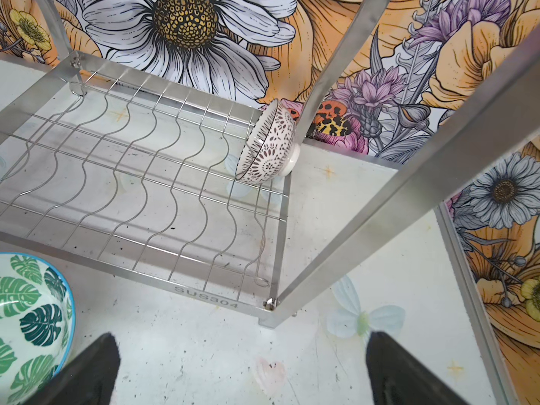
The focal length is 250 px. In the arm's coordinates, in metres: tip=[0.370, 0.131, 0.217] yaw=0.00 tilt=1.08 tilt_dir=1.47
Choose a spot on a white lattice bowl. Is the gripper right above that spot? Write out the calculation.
White lattice bowl: pixel (266, 149)
Spot straight below the gripper: (204, 376)
Gap right in the image ~ 0.049 m
Gap up in the image ~ 0.203 m
Image right, in the arm's axes = (cos(yaw), sin(yaw)) = (cos(0.00), sin(0.00)) = (1.000, 0.000)
Image up, in the arm's axes = (-sin(yaw), cos(yaw)) = (0.000, 1.000)
Move = gap right * image right + gap up * image up = 0.049 * (1.000, 0.000) + 0.203 * (0.000, 1.000) = (0.049, 0.203) m
Goal = tip + move = (0.370, 0.131) + (0.049, 0.203) = (0.419, 0.334) m
Distance to move = sqrt(0.049**2 + 0.203**2) = 0.209 m
Lined up (within 0.02 m)? 0.209 >= 0.02, so no
